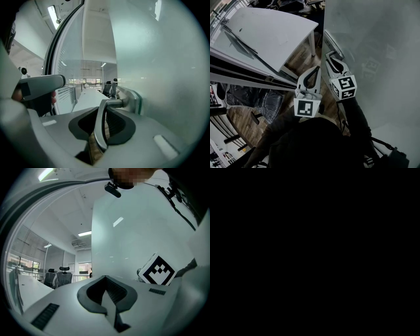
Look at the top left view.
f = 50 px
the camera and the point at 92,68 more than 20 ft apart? no
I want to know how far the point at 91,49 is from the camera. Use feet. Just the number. 9.8
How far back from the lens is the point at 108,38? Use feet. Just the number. 8.4
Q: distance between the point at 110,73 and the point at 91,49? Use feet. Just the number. 7.3
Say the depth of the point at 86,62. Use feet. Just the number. 10.3
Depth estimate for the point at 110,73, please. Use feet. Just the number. 11.6
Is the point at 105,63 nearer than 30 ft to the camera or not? yes
